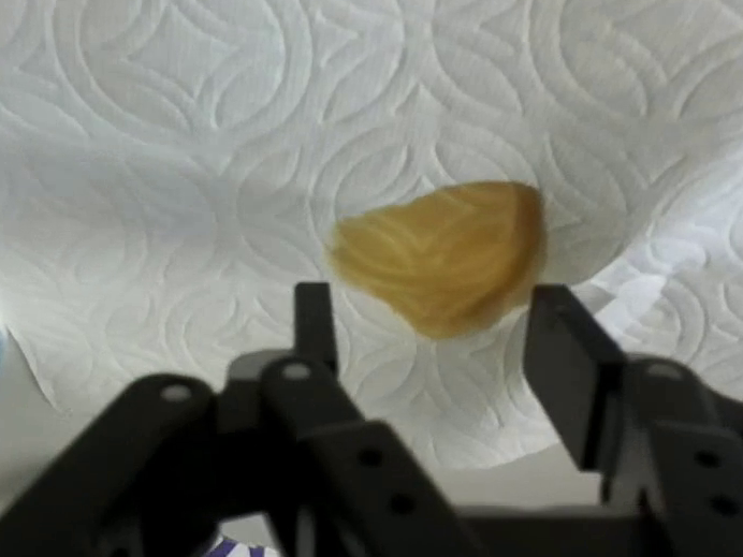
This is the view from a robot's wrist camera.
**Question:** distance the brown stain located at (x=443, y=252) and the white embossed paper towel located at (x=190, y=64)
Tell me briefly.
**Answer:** Best guess: 8.3cm.

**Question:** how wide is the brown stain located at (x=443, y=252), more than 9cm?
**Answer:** no

